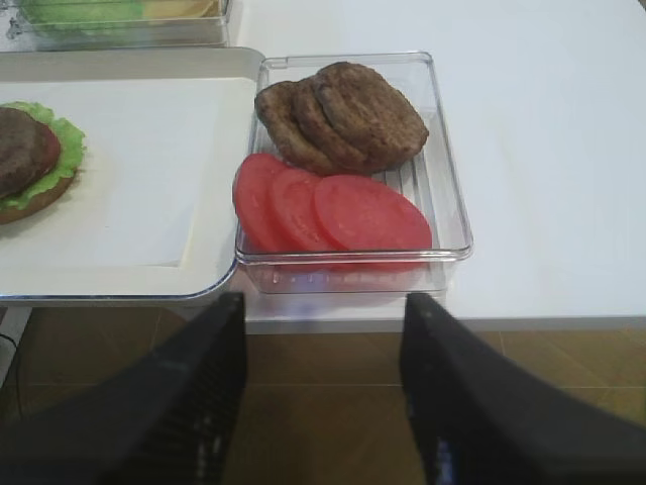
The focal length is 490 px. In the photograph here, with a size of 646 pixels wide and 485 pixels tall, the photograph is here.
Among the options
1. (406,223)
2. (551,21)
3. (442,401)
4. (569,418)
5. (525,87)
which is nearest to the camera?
(569,418)

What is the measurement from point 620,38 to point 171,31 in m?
0.418

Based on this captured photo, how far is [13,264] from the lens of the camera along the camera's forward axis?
1.086 ft

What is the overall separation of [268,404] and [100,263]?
0.890 m

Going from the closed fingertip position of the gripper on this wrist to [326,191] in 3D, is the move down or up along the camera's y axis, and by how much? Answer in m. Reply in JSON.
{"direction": "up", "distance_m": 0.048}

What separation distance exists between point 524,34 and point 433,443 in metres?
0.480

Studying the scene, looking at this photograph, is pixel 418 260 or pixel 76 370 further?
pixel 76 370

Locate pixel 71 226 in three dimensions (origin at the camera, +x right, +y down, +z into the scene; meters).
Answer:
(-0.180, 0.000, 0.350)

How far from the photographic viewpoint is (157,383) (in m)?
0.075

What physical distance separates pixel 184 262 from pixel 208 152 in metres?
0.106

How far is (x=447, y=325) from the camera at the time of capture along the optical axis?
98 millimetres

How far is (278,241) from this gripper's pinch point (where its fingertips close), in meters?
0.161

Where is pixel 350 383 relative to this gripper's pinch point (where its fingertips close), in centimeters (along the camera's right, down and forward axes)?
(5.9, 34.0, 103.3)

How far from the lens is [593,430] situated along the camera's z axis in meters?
0.060

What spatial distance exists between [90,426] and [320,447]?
3.640 ft

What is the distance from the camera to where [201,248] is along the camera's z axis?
13.19 inches

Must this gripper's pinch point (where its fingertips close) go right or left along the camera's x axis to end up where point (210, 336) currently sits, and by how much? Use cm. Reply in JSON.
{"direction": "left", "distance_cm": 2.1}

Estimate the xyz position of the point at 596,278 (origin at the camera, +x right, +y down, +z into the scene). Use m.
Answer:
(0.170, 0.032, 0.313)

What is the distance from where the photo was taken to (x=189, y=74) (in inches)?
17.77

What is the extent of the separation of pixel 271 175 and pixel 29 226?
0.597ft

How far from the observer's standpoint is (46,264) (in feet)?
1.085

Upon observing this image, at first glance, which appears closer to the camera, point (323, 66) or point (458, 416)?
point (458, 416)

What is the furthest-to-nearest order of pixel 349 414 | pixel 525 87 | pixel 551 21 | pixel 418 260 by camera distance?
pixel 349 414 > pixel 551 21 > pixel 525 87 > pixel 418 260

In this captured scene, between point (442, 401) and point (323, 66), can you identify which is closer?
point (442, 401)

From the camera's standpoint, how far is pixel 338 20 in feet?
1.665

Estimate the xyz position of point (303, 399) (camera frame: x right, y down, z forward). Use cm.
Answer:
(-5.2, 39.6, 113.9)

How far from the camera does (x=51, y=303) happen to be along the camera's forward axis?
0.952ft
